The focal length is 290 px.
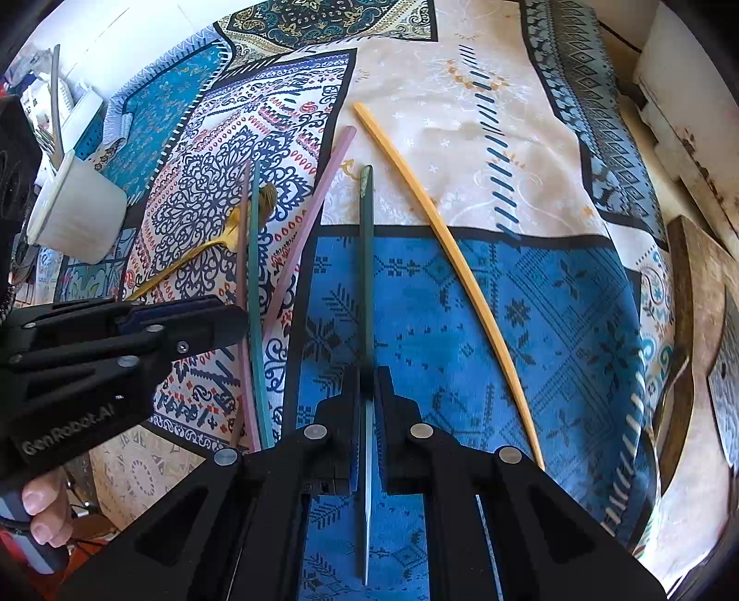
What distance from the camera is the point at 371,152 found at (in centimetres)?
15.1

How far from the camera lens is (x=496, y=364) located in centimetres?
11.9

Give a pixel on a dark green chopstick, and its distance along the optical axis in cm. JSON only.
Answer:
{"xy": [368, 277], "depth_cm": 13.5}

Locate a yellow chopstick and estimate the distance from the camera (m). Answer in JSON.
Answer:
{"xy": [463, 260], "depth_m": 0.128}

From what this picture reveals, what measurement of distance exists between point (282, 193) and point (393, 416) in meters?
0.136

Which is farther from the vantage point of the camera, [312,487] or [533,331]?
[533,331]

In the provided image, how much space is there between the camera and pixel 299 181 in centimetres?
15.6

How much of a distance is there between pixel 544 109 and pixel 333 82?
0.161 metres

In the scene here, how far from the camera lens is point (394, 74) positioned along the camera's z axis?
0.166 meters

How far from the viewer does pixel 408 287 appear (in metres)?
0.133

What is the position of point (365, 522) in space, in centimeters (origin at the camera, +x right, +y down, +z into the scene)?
(0.2, 10.7, 11.2)

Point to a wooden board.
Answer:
(684, 324)

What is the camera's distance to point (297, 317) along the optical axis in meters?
0.140

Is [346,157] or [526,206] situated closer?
[526,206]

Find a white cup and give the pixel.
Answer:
(78, 217)

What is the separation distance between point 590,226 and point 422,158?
0.102 meters

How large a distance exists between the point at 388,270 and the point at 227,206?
116 mm

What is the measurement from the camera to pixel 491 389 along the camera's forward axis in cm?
11.7

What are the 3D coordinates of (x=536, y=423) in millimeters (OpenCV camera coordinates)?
(83, 56, 109)

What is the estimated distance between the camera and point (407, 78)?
6.39 inches
